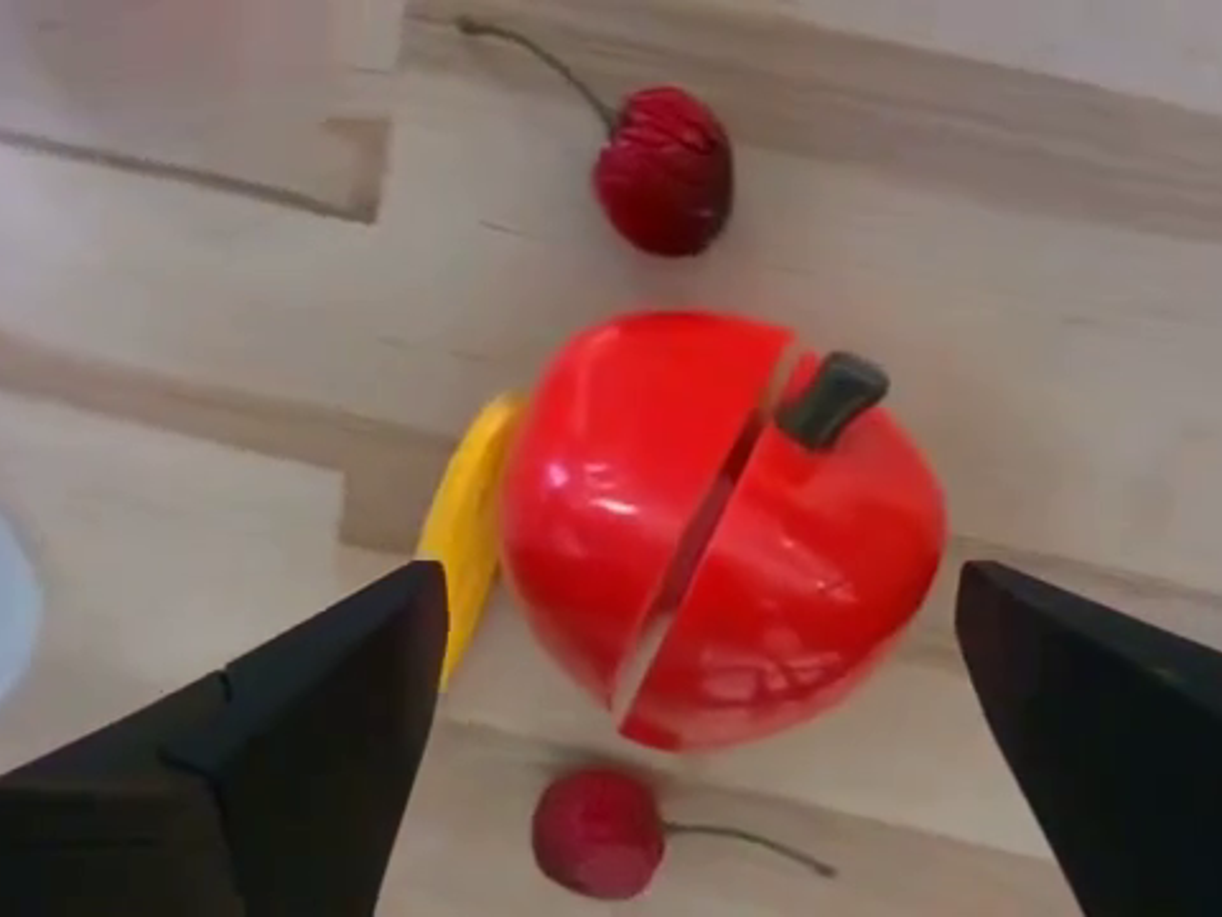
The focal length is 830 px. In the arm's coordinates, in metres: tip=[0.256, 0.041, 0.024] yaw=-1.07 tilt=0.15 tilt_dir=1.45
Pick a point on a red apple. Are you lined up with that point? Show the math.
Red apple: at (714, 520)
Where the gripper would land: (727, 597)
Gap right in the image ≈ -0.003 m
Gap up in the image ≈ 0.014 m
Image right, in the arm's axes = (cos(yaw), sin(yaw)) = (cos(-1.07), sin(-1.07)) = (0.480, -0.877)
Image up, in the arm's axes = (-sin(yaw), cos(yaw)) = (0.877, 0.480)
Move = gap right × image right + gap up × image up = -0.003 × (0.480, -0.877) + 0.014 × (0.877, 0.480) = (0.011, 0.009) m
Target = tip + move = (0.256, 0.041) + (0.011, 0.009) = (0.267, 0.050) m
Distance to move = √(0.011² + 0.009²) = 0.014 m
Lined up (within 0.02 m)? 0.014 < 0.02, so yes
